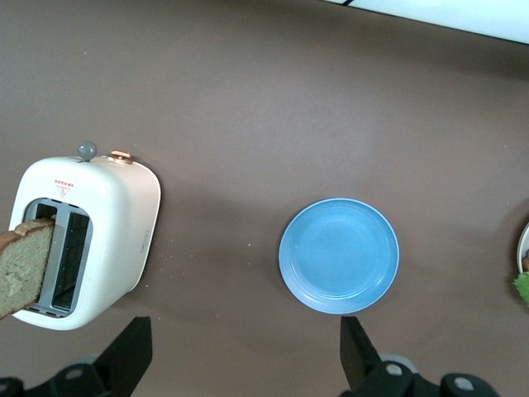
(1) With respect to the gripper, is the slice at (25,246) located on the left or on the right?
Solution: I'd say left.
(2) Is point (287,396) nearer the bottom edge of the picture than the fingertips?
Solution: Yes.
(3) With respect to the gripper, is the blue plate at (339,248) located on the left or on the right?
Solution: I'd say right.
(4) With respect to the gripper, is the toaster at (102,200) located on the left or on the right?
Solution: I'd say left.
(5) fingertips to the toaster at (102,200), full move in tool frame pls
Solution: The hand-frame displacement from the fingertips to the toaster at (102,200) is 19.2 centimeters left, 4.4 centimeters up and 23.1 centimeters forward.
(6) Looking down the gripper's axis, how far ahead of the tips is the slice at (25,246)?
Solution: That'd be 20.0 centimeters.
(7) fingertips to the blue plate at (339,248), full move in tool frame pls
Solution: The gripper should go 13.4 centimeters right, 5.2 centimeters down and 38.4 centimeters forward.
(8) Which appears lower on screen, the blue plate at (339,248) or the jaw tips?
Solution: In the frame, the jaw tips appear lower than the blue plate at (339,248).
